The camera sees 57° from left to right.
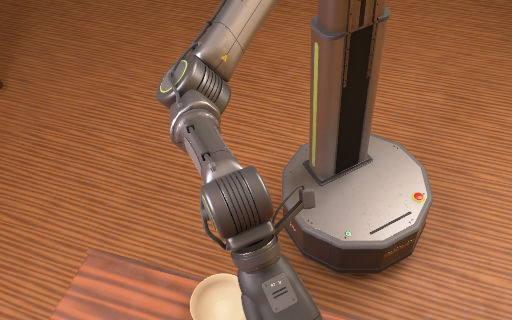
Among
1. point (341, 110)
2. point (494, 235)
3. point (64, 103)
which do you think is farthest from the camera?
point (64, 103)

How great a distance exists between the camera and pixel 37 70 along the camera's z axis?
296.1 centimetres

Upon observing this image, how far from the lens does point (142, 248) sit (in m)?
2.047

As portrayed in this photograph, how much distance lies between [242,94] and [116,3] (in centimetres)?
142.6

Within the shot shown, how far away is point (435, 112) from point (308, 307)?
2096mm

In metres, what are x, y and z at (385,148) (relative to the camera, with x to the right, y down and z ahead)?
(0.538, -0.048, 1.975)

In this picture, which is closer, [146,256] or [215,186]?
[215,186]

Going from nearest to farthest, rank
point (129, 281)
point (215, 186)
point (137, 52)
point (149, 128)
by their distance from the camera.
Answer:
point (215, 186) → point (129, 281) → point (149, 128) → point (137, 52)

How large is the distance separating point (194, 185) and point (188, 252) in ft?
1.189

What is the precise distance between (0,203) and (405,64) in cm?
226.2

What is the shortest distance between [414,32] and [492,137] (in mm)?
930

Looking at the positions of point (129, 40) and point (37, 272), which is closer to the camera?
point (37, 272)

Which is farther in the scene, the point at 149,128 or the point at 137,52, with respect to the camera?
the point at 137,52

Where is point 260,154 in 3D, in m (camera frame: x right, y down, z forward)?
(0.022, -0.027, 2.356)

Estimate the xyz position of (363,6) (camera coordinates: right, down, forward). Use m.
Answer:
(0.307, -0.438, 1.356)

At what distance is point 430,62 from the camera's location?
2.728m

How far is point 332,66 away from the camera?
57.52 inches

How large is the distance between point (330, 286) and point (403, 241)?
0.344 m

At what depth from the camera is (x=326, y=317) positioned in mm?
988

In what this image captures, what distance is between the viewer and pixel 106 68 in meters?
2.922

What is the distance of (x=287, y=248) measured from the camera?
6.541ft

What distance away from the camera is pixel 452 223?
2014 mm

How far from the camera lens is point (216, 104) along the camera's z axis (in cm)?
83.1
